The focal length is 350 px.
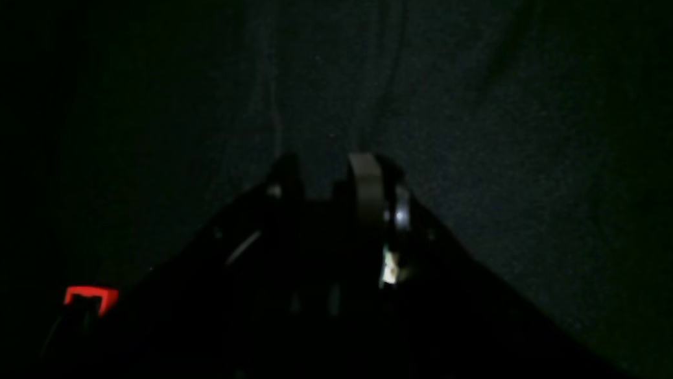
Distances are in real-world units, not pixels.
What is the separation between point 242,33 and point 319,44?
5.1 centimetres

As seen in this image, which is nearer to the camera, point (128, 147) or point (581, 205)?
point (581, 205)

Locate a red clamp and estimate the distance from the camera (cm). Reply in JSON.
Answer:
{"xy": [89, 296], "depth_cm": 19.4}

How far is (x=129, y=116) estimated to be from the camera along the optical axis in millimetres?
225

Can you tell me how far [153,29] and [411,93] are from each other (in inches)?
7.00

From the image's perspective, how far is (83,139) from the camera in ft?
0.76

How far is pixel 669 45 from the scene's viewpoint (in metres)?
0.16

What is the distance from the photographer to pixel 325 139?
0.19 m

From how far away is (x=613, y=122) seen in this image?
16.0 cm

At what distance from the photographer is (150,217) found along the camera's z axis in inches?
8.02

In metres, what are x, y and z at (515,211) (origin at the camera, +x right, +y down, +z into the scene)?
(0.082, 0.010, 0.161)

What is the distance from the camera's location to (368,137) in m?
0.18

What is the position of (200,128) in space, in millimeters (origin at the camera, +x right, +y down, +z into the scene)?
(-81, -36, 209)

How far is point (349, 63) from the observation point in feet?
0.64

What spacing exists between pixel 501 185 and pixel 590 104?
5.4 cm

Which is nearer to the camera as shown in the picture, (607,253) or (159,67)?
(607,253)

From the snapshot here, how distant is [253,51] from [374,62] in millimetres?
74
